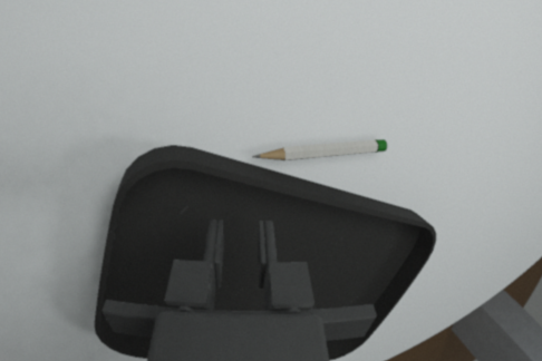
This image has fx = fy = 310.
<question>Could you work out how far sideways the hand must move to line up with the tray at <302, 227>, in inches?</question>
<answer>Something like 1.5in to the right.</answer>
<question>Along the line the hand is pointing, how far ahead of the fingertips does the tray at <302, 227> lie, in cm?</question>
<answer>That'd be 3.9cm.</answer>
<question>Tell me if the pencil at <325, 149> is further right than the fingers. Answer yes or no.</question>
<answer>Yes</answer>
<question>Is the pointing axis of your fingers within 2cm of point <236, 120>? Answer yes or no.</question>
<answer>No</answer>
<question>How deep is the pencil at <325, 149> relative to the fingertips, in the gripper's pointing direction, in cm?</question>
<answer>Something like 4.3cm.</answer>
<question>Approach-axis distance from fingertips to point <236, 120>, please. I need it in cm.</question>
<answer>Close to 4.2cm.</answer>
